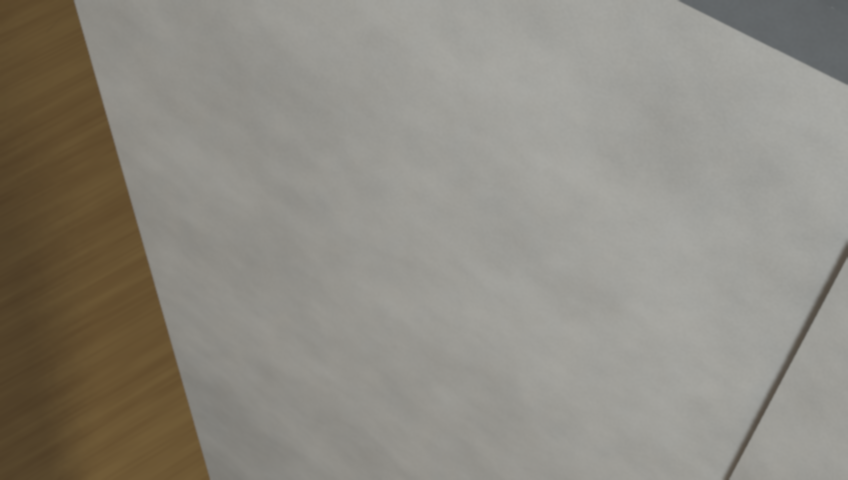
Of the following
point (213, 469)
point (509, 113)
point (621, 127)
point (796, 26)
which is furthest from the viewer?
point (213, 469)

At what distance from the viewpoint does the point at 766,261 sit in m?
0.41

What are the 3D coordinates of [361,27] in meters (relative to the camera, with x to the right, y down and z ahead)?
(-0.018, -0.061, 0.434)

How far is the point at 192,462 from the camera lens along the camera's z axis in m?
1.01

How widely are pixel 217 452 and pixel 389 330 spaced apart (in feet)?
1.02

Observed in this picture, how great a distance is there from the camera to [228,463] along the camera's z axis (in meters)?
0.87

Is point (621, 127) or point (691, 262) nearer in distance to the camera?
point (621, 127)

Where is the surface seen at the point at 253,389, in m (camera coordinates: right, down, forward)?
(-0.083, 0.073, 0.743)

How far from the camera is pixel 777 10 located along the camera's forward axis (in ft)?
1.14

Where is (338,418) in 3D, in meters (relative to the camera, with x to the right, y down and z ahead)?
(-0.040, 0.082, 0.704)

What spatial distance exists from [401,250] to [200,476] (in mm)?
520

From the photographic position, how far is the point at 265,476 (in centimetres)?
85.0

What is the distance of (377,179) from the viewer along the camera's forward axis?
49.9 centimetres

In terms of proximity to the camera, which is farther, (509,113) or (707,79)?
(509,113)

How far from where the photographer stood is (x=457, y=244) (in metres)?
0.50

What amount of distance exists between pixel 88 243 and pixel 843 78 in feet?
2.71

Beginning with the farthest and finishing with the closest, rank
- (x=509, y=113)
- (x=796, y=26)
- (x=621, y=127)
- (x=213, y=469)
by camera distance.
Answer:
(x=213, y=469)
(x=509, y=113)
(x=621, y=127)
(x=796, y=26)

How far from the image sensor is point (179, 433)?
3.353 feet

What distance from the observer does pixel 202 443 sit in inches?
34.38

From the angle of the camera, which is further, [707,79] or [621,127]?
[621,127]

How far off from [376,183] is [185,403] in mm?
566

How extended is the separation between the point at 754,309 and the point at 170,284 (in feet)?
1.11

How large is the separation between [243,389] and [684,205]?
388mm
